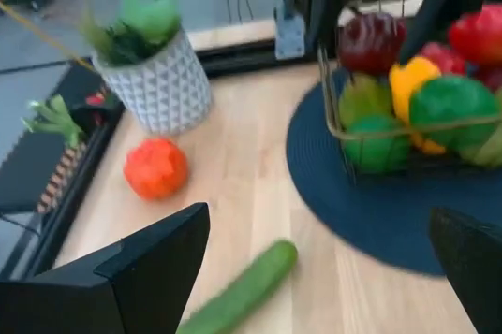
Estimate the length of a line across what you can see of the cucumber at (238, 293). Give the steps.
True size ~ 3.2 cm
Opposite edges: (230, 284), (253, 310)
Size in the image = sqrt((253 - 230)**2 + (310 - 284)**2) = 35 px
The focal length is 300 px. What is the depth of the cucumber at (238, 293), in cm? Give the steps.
Depth = focal length * true size / size in the image = 300 * 3.2 / 35 = 27.4 cm
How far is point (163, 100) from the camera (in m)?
0.424
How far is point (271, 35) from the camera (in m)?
0.599
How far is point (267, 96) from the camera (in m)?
0.494
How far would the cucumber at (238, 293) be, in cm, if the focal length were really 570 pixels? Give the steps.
Depth = focal length * true size / size in the image = 570 * 3.2 / 35 = 52.1 cm
